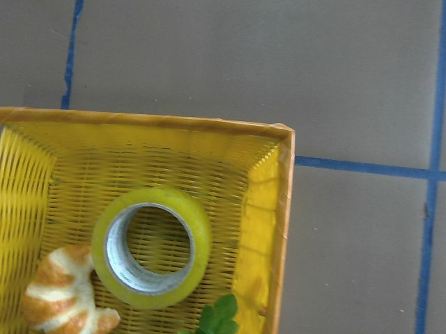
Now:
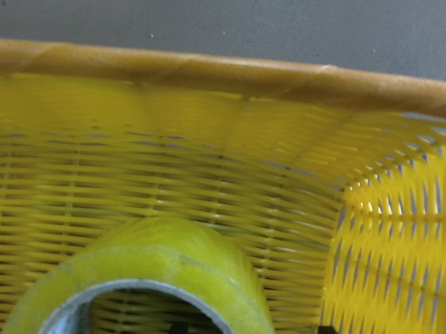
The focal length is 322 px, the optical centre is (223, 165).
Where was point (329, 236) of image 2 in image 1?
[242, 195]
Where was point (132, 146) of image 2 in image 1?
[146, 153]
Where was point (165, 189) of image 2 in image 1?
[162, 173]
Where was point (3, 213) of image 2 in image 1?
[85, 187]
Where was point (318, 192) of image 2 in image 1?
[236, 173]
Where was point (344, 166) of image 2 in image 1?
[244, 160]
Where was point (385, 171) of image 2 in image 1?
[259, 161]
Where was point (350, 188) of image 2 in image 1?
[249, 170]
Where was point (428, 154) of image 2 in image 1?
[270, 152]
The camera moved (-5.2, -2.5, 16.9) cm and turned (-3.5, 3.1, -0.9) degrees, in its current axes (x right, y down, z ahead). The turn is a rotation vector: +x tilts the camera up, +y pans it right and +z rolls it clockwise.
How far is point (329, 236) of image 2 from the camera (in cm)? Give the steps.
In image 1: (242, 195)
Lens distortion: small
With the camera's turn undone = (242, 195) rotated by (3.5, -3.1, 0.9) degrees = (224, 175)
Disparity in x = 224 - 329 = -105 px
Pixels from centre = 224 - 223 = 1 px
Depth = (focal length · move right - pixels from centre · move ahead) / disparity = (322 · (-5.2) - 1 · 16.9) / (-105) = (-1674.4 - 16.9) / (-105) = -1691.3 / (-105) = 16.1 cm
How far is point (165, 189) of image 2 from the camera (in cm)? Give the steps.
In image 1: (162, 173)
Lens distortion: small
With the camera's turn undone = (162, 173) rotated by (3.5, -3.1, 0.9) degrees = (144, 152)
Disparity in y = 152 - 189 = -37 px
Pixels from centre = 152 - 165 = -13 px
Depth = (focal length · move down - pixels from centre · move ahead) / disparity = (322 · (-2.5) - (-13) · 16.9) / (-37) = (-805 - (-219.7)) / (-37) = -585.3 / (-37) = 15.8 cm
